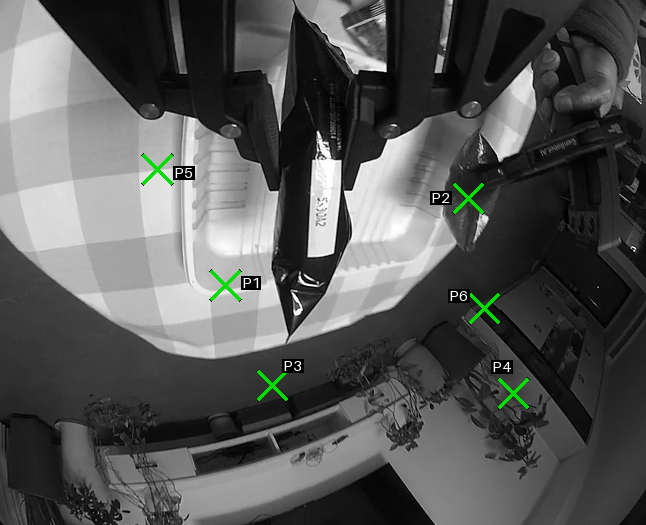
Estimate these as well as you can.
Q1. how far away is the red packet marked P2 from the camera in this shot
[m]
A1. 0.211 metres

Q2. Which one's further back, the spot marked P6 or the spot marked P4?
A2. the spot marked P6

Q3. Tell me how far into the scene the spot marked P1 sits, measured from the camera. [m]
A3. 0.200 metres

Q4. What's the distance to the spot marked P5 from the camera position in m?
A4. 0.146 metres

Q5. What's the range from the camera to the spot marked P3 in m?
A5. 1.434 metres

